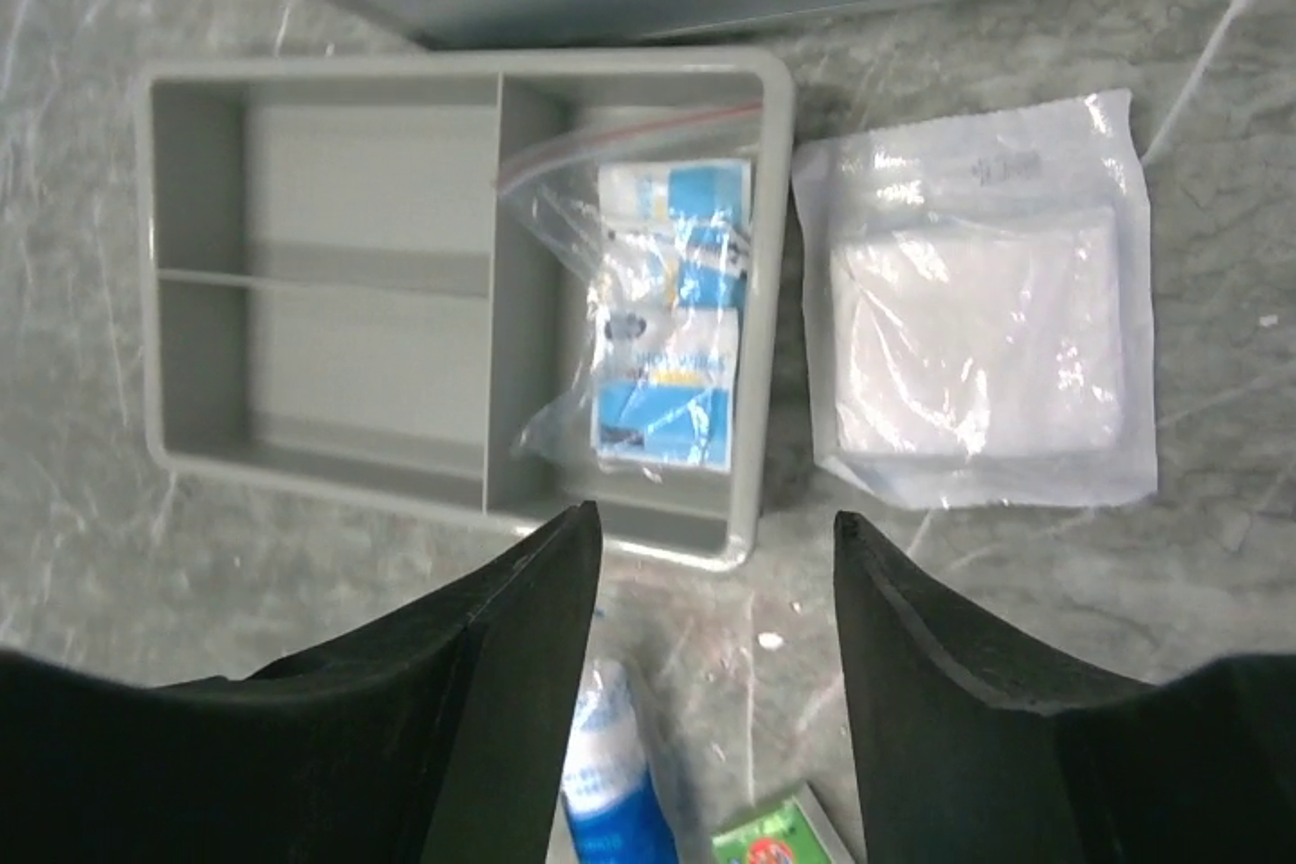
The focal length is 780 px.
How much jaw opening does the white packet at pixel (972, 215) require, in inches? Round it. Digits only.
4
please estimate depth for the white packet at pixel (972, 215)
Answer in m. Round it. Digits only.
0.22
